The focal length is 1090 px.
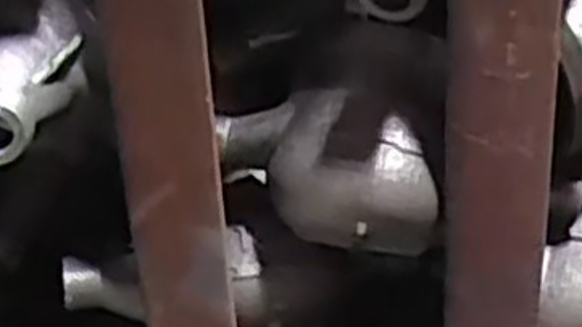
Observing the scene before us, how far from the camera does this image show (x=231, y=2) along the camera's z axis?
1.448 feet

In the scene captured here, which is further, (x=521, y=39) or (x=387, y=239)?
(x=387, y=239)

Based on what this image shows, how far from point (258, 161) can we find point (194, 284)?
60 mm

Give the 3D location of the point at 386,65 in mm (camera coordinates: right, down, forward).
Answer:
(37, -38, 424)

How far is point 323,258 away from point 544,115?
0.12 m

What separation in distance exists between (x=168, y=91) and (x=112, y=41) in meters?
0.03

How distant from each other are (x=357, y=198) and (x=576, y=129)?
0.306 ft

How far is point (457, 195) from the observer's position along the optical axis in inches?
16.64

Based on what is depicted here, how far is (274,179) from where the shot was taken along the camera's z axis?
1.457 ft

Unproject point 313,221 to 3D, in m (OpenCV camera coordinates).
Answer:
(0.009, 0.023, 0.437)

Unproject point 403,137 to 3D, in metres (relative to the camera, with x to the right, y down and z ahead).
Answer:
(0.043, -0.010, 0.419)

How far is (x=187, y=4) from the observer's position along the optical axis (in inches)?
15.67

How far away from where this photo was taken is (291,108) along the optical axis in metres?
0.44

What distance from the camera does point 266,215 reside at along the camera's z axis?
47.3 cm

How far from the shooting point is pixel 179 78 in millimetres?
411

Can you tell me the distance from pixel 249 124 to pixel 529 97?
0.380 feet

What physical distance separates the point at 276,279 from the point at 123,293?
2.70 inches

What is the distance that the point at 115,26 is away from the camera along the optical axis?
408mm

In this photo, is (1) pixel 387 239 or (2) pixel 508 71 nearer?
(2) pixel 508 71

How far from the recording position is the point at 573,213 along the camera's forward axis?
18.06 inches

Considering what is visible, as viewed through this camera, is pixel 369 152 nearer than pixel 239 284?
Yes
